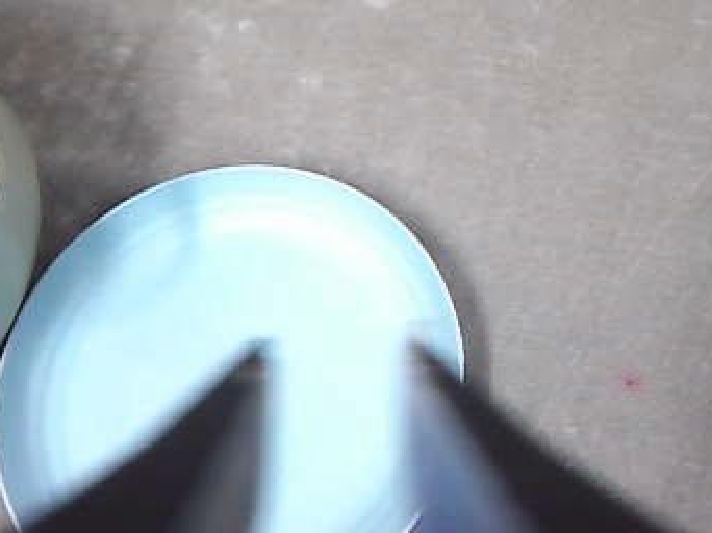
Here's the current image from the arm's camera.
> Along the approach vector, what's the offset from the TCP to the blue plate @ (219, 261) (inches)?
around 11.2 in
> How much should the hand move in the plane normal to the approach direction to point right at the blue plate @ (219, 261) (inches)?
2.2 in left, 4.9 in down
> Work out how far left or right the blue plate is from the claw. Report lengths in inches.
2.2 in left
